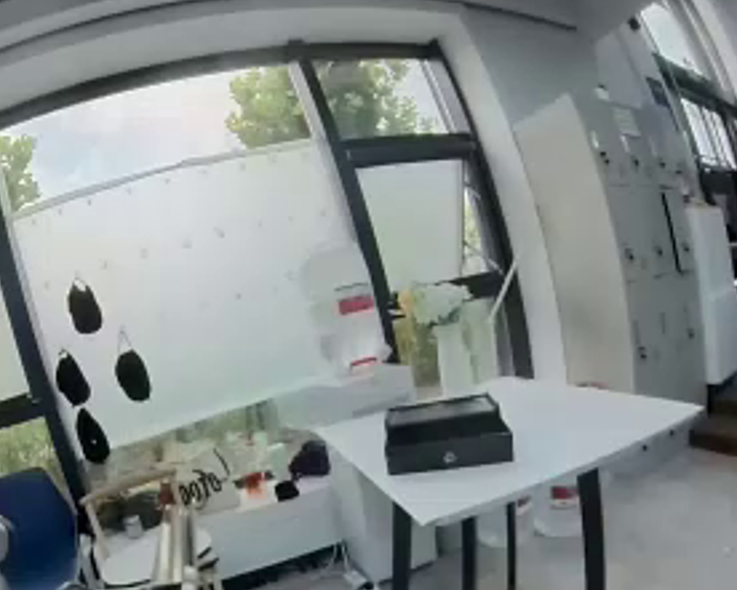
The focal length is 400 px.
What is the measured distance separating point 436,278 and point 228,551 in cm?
194.3

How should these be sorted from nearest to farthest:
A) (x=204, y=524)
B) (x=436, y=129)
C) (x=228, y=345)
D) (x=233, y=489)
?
(x=204, y=524), (x=233, y=489), (x=228, y=345), (x=436, y=129)

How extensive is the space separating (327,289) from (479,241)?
154.6cm

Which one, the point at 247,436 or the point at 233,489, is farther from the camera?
the point at 247,436

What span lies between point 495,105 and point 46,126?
2.414 meters

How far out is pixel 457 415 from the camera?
87.2 centimetres

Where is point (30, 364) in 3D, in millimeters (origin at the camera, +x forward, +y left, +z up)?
(1343, 1461, -224)

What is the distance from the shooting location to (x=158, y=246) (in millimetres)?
1797

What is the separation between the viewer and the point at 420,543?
58.83 inches

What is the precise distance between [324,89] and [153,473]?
2259mm

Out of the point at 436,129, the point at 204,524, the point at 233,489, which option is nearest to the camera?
the point at 204,524

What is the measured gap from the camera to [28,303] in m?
1.402

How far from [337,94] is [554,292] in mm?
1596

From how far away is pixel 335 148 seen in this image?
2.206 meters

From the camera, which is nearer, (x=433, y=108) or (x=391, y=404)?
(x=391, y=404)

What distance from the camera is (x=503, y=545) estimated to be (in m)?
1.588

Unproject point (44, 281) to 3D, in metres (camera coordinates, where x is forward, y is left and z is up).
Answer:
(1.508, 1.464, 0.163)

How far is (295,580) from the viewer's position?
1450 millimetres

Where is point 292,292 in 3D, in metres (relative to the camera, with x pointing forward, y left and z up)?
(2.051, 0.369, 0.020)

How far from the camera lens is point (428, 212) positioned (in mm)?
2604

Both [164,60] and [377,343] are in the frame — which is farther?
[164,60]

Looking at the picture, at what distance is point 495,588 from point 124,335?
191.0 centimetres

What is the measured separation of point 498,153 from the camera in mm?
2560
